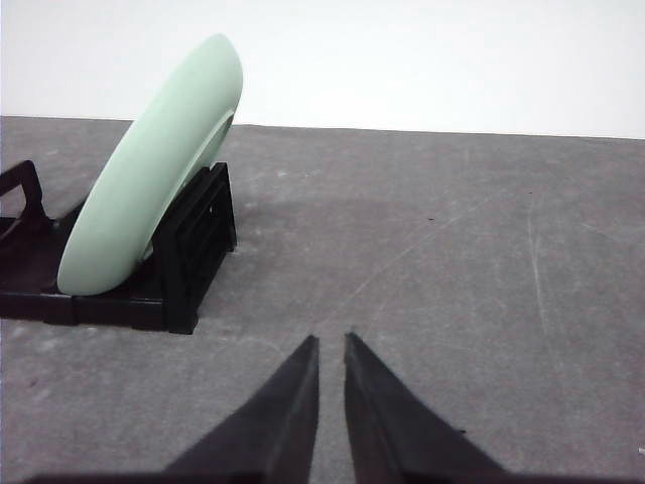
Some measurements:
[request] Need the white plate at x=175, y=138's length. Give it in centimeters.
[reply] 17.5 centimetres
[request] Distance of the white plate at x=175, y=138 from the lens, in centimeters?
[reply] 23.8 centimetres
